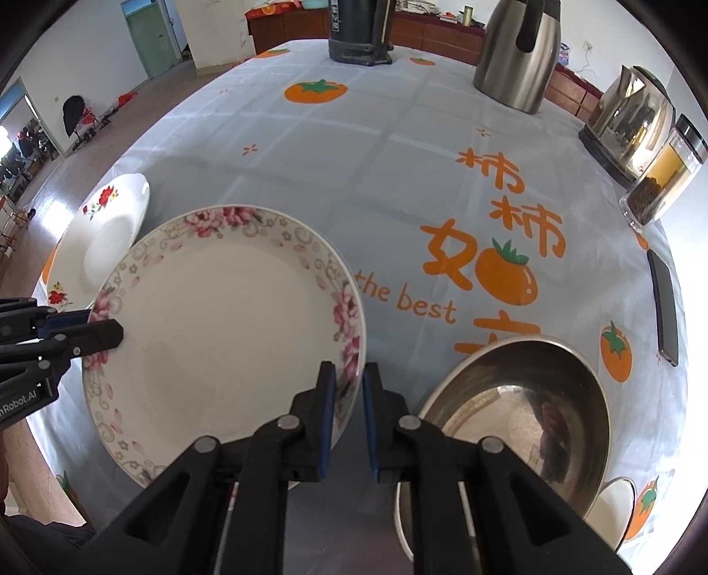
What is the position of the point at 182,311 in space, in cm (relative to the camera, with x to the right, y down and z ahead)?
(-10.9, 0.6, 15.7)

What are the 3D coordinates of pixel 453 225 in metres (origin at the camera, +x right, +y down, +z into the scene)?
(0.085, -0.061, 0.198)

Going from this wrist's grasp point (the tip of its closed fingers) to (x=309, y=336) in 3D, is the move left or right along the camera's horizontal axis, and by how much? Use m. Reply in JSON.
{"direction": "left", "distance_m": 0.021}

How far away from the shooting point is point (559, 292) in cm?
17.5

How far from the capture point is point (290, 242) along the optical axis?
0.158 m

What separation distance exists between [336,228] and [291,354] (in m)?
0.103

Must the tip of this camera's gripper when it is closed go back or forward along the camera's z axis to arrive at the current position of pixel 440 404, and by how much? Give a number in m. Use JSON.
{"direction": "back", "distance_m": 0.028}

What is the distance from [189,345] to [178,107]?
47.0 cm

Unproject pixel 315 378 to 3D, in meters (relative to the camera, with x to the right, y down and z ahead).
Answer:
(-0.016, 0.039, 0.137)

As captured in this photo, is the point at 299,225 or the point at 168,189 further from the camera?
the point at 168,189

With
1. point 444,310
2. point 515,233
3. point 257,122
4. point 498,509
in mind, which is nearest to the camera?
point 498,509

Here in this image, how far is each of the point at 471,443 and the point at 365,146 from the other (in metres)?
0.262

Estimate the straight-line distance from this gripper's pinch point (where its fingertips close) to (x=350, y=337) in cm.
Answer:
2.0

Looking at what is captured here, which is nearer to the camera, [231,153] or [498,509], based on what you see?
[498,509]

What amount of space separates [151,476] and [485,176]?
0.360 metres

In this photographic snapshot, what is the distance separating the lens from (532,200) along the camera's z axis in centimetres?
21.2

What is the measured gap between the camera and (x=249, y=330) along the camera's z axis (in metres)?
0.154

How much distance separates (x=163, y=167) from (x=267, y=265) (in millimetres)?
246

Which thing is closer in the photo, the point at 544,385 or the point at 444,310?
the point at 544,385

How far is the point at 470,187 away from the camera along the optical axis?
0.215 meters

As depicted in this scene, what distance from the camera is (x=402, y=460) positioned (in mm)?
66

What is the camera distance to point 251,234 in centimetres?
16.5

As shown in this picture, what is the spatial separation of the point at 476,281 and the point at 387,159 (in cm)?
14.0

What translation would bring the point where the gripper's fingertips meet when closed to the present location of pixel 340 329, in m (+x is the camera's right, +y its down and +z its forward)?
(-0.004, -0.023, 0.009)

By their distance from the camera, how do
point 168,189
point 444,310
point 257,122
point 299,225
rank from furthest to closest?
point 257,122
point 168,189
point 444,310
point 299,225

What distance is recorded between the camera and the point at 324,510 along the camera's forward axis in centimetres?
12.7

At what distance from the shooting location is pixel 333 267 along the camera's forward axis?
5.63 inches
